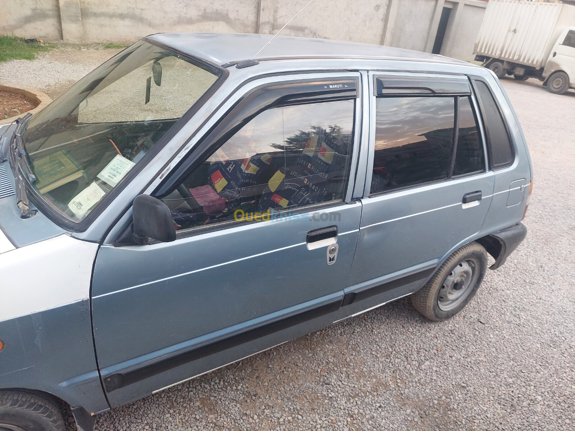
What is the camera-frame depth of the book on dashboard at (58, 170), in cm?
192.7
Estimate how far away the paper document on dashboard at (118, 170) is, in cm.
178.4
